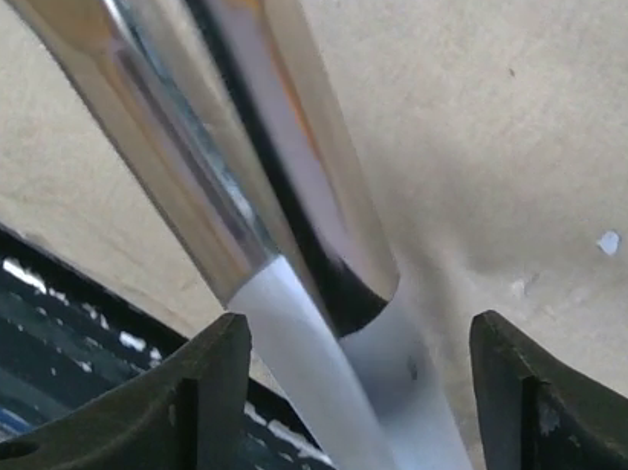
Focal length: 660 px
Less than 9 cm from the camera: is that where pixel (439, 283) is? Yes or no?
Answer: no
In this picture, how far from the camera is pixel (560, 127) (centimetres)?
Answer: 13.8
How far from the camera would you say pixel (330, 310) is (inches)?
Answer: 6.2
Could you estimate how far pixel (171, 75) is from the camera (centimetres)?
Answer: 14.0
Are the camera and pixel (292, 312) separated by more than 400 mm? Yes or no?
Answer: no
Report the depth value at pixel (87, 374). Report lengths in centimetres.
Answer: 20.7
